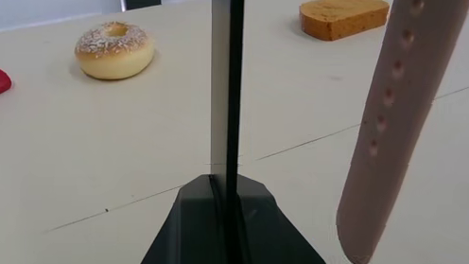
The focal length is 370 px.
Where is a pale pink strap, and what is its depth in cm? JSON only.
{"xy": [395, 83], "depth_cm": 7.2}
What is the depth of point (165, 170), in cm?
25.0
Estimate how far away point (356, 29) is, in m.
0.427
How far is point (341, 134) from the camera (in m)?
0.269
